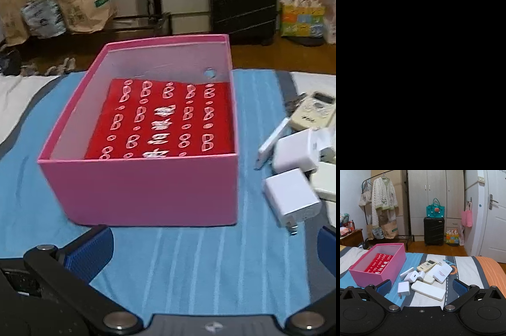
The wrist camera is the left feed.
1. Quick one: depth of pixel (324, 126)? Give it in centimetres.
42.9
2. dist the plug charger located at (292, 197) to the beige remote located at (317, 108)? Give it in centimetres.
20.7
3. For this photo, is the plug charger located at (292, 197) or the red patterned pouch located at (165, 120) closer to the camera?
plug charger
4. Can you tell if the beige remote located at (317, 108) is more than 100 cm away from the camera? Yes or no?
no
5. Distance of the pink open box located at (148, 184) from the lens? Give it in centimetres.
31.7
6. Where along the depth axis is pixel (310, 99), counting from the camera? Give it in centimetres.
48.2
